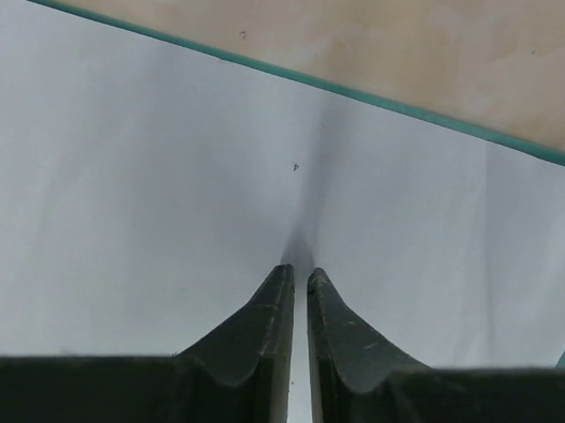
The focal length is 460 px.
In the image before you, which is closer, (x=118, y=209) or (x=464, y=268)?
(x=118, y=209)

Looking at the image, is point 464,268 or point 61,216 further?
point 464,268

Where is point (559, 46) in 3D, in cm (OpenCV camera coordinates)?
(8.7, -5.2, 14.3)

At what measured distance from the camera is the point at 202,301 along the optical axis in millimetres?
153

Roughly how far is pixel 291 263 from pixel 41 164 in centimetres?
8.1

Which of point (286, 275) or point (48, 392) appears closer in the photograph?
point (48, 392)

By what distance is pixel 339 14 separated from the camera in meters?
0.133

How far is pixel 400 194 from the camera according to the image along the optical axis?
5.94 inches

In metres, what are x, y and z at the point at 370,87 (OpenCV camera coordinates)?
(0.027, -0.038, 0.140)

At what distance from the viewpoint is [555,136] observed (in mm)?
152

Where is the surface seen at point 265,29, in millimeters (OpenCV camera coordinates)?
(-5, -51, 131)

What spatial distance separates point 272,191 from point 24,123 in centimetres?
7.3

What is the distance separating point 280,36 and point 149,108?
0.140 feet

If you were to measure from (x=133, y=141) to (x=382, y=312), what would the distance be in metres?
0.100

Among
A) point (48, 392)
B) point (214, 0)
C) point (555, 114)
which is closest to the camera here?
point (48, 392)

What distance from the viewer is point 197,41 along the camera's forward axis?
5.13 inches

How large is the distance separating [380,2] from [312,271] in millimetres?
85

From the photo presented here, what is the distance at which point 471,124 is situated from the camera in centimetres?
14.7

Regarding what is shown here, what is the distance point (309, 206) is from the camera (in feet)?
0.486

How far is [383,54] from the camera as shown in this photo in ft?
0.451

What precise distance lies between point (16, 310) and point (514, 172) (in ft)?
0.550

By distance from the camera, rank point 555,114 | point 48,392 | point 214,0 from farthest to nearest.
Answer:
point 555,114 > point 214,0 > point 48,392

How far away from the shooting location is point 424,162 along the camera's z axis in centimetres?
14.9
